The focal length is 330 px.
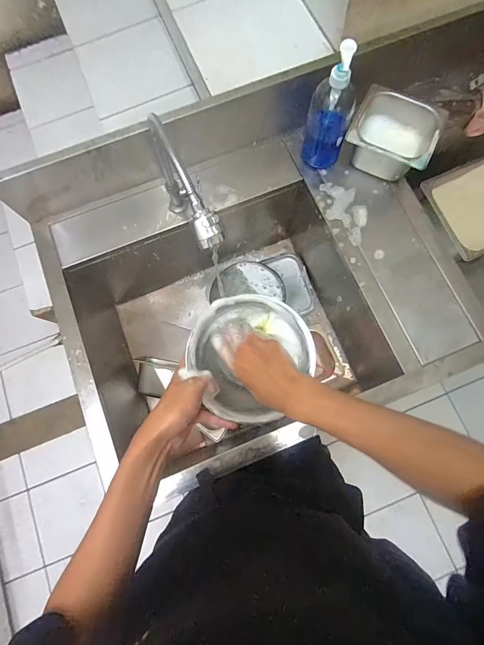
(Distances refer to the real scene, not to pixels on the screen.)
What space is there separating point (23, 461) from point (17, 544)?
0.318 m

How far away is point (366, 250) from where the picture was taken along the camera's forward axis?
2.465ft

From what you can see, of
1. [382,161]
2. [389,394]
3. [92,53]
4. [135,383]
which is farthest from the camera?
[92,53]

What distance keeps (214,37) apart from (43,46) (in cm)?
93.6

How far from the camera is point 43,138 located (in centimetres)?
125.7

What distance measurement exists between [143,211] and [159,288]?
0.989 feet

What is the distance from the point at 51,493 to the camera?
4.744ft

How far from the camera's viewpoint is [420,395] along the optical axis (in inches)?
57.97

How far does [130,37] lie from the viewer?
1.016 m

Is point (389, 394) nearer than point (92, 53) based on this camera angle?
Yes

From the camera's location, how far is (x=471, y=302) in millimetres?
746

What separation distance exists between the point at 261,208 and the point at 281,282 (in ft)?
0.772

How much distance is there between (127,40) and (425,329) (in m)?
1.205

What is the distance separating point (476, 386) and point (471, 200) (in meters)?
1.017

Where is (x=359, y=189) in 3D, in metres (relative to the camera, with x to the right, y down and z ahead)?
(0.288, -0.326, 0.799)

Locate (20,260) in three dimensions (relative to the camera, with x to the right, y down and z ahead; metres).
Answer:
(-0.992, -0.278, 1.464)

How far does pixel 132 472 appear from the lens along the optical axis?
38.4 cm

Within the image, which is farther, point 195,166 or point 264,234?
point 264,234

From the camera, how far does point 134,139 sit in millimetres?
689

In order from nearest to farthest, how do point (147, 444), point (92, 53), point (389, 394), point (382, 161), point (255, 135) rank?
point (147, 444) → point (389, 394) → point (382, 161) → point (255, 135) → point (92, 53)

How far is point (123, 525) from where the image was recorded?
0.374 m

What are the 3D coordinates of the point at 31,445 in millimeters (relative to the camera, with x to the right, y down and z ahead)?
(-982, 575, 1529)

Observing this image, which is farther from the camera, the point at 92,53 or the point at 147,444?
the point at 92,53
